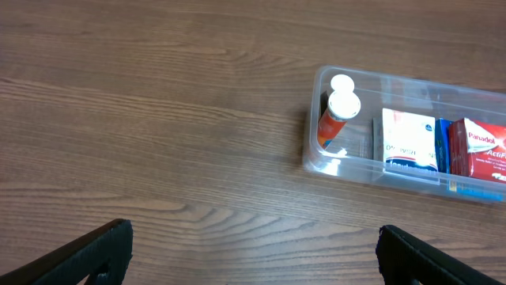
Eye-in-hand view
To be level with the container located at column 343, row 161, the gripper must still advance 0.196 m.
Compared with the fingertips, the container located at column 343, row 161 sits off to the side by 0.107 m right.
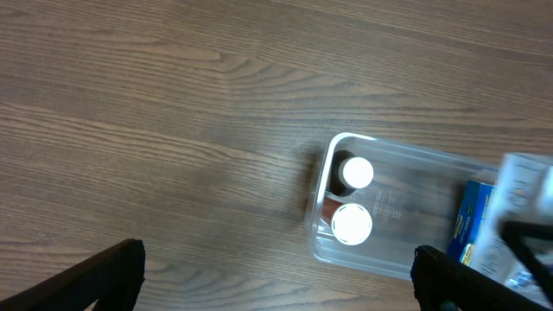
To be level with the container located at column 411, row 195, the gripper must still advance 0.252 m.
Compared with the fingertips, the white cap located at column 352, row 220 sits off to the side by 0.062 m right.
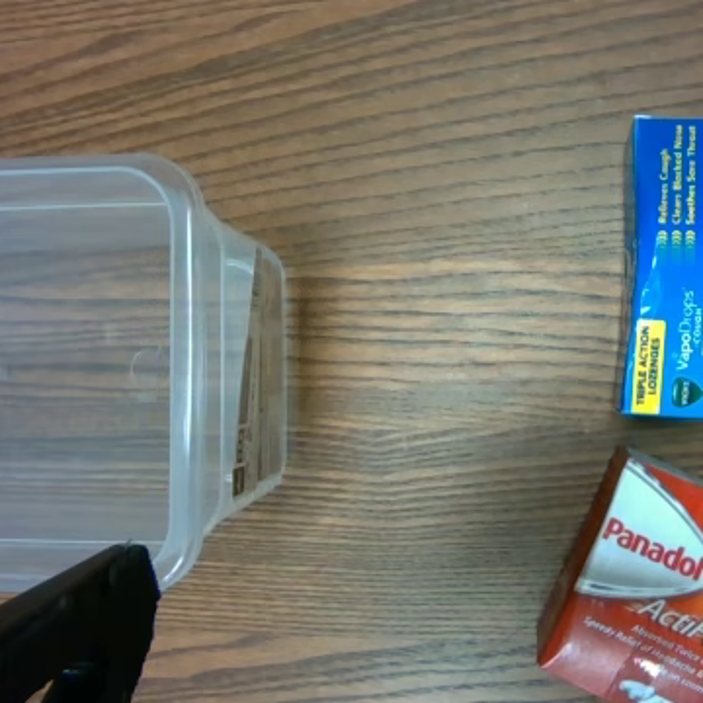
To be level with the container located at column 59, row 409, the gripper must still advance 0.189 m.
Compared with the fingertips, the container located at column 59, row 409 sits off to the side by 0.187 m left.
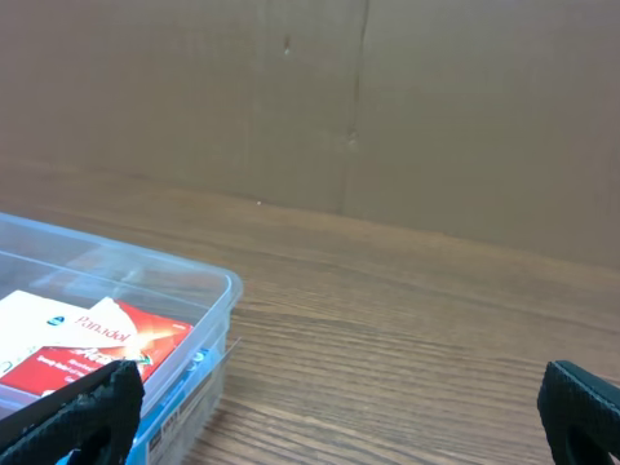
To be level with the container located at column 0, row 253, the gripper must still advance 0.225 m.
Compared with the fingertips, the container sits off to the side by 0.273 m left.
